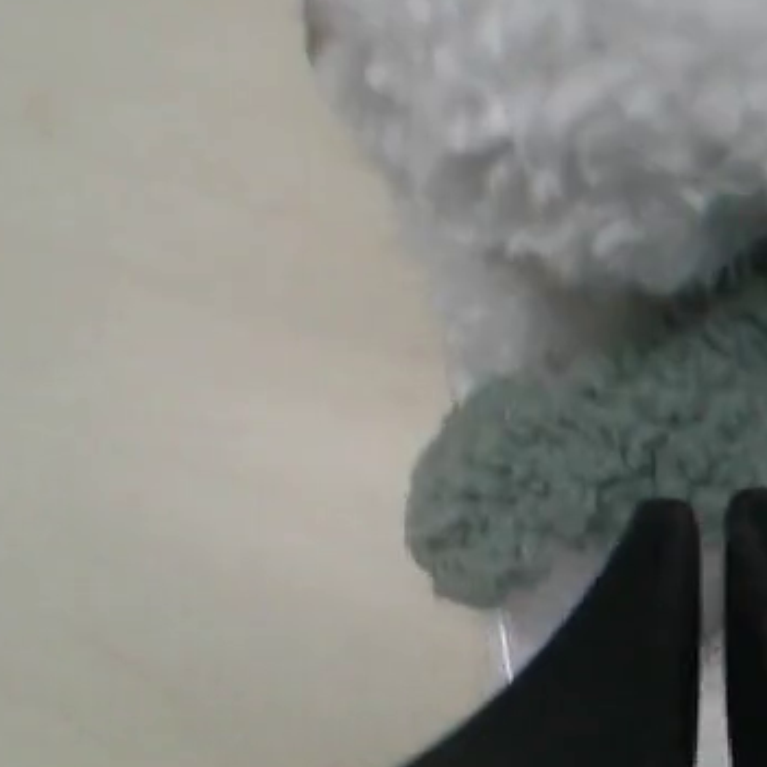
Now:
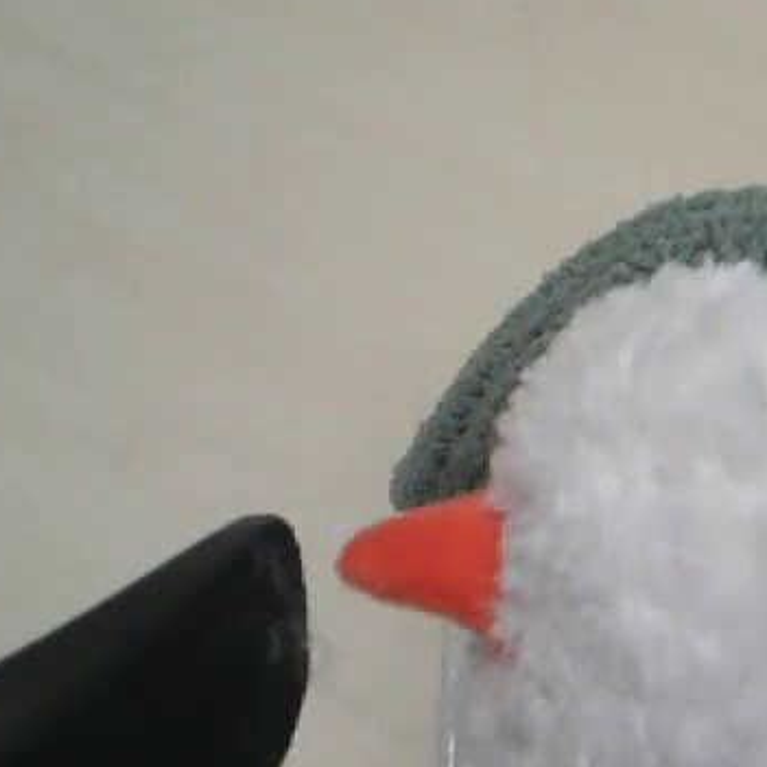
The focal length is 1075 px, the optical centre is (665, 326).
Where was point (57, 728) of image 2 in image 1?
on the gripper
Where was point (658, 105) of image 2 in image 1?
out of view
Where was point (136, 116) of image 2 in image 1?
out of view
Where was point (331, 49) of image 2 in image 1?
out of view
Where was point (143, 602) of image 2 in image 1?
on the gripper
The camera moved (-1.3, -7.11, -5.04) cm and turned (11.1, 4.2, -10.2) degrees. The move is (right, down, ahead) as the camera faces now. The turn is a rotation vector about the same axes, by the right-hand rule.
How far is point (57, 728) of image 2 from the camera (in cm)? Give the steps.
In image 1: it moves with the camera, so can't triangulate
Depth ≈ 7.6 cm
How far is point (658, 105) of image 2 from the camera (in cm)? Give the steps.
In image 1: out of view, so can't triangulate
Depth ≈ 43.5 cm
